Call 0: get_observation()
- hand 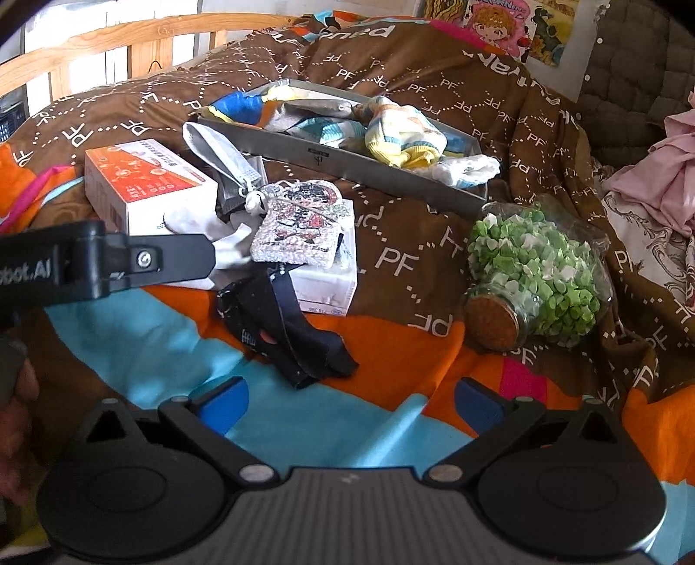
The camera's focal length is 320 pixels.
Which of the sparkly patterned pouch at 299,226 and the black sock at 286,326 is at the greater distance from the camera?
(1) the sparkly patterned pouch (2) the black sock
1

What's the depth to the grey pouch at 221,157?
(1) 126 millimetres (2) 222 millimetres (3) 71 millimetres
2

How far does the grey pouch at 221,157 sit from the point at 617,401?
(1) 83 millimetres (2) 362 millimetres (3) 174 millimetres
2

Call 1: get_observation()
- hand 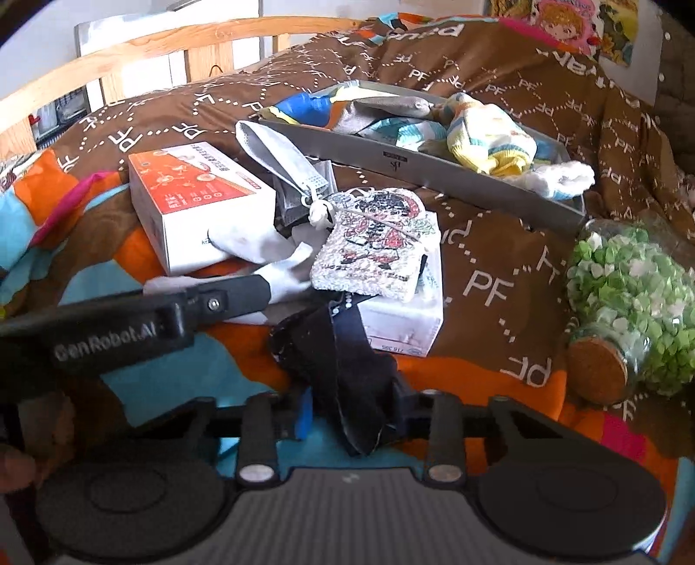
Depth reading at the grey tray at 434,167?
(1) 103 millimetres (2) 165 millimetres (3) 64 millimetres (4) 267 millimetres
4

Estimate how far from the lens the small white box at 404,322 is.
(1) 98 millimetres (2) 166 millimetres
2

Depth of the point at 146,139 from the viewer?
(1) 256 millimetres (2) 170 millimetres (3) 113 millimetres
1

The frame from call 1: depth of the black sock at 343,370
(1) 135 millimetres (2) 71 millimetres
1

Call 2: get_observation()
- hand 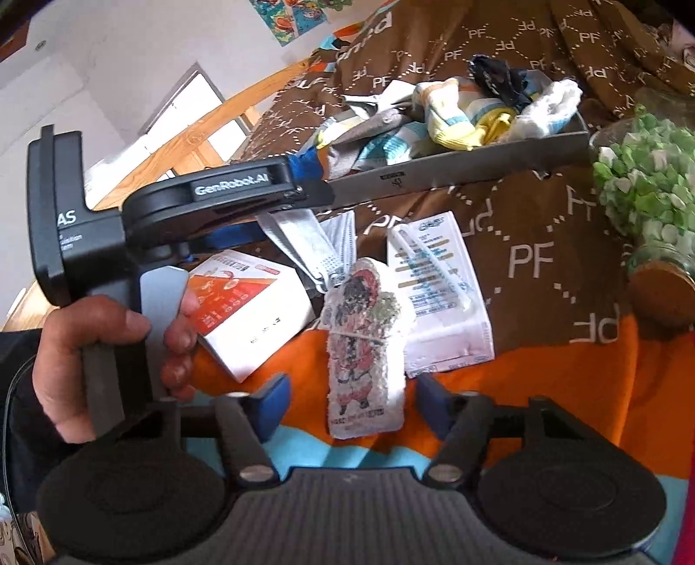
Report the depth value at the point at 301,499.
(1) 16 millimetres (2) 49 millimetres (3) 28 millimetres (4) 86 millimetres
2

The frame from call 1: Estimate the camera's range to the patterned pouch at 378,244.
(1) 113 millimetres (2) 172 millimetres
2

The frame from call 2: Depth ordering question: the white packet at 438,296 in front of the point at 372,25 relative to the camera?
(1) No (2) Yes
2

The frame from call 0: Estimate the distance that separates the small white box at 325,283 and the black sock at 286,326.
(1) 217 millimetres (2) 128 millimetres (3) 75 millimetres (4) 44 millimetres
4

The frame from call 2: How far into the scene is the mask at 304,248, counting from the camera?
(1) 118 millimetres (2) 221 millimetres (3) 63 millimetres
2

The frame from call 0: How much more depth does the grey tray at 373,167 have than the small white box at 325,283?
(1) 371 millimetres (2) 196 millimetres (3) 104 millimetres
3

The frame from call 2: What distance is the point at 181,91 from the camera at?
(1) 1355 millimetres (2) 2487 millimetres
1

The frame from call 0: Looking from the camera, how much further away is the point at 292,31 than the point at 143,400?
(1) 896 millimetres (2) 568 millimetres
2

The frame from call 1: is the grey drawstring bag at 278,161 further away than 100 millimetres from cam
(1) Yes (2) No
1

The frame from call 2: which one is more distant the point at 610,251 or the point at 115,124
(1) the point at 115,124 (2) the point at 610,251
1

